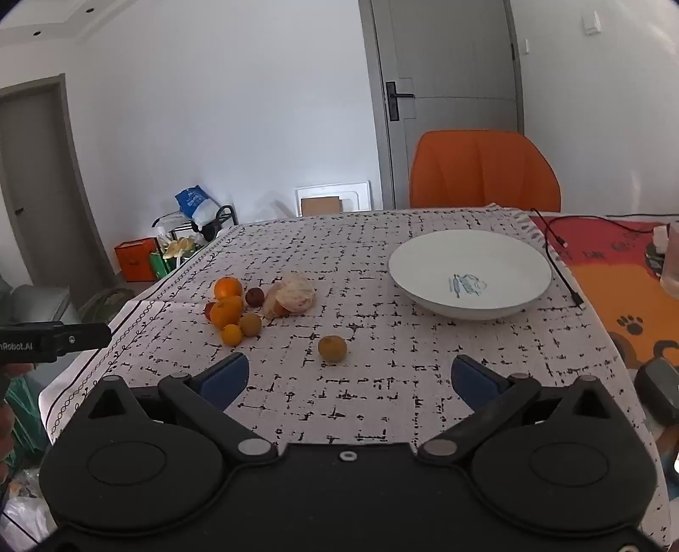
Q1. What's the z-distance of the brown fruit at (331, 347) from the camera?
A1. 30.1 centimeters

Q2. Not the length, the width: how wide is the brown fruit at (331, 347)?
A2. 2.8 centimeters

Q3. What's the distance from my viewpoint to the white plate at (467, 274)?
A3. 40.8 centimeters

